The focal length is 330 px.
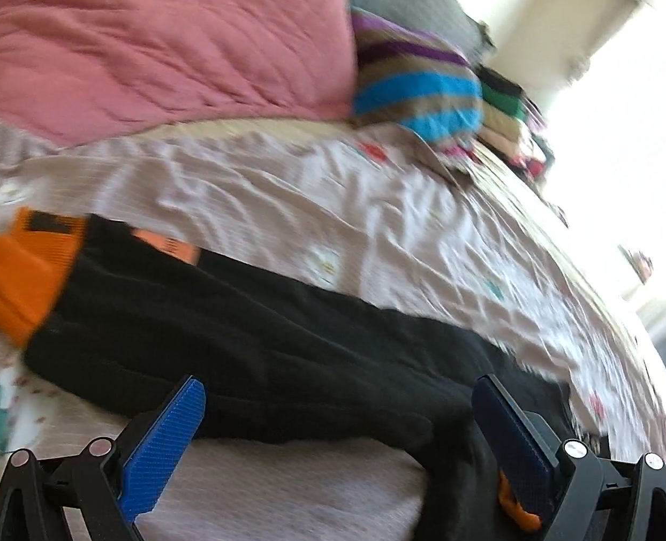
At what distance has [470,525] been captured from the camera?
134mm

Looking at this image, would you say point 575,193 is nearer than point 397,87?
No

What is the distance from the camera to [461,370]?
0.757 ft

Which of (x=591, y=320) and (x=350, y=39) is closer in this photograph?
(x=350, y=39)

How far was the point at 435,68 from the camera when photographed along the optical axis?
60.7 centimetres

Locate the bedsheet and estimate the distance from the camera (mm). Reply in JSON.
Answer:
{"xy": [390, 227], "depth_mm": 338}

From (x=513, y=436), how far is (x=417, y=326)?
0.176 metres

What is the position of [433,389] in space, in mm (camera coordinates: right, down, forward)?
(58, 67, 174)

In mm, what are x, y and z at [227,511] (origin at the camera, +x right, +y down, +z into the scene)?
(-44, 99, 105)

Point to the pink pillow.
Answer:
(122, 38)

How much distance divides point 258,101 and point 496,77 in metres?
1.675

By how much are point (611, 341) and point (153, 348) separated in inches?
34.73

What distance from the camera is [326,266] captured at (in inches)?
10.13

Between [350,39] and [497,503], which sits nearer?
[497,503]

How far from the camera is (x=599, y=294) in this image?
90.0 centimetres

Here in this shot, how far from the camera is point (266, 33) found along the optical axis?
36.8 cm

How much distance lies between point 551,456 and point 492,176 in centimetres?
115.5

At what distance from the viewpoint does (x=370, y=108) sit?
1.867 feet

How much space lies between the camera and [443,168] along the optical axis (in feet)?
1.858
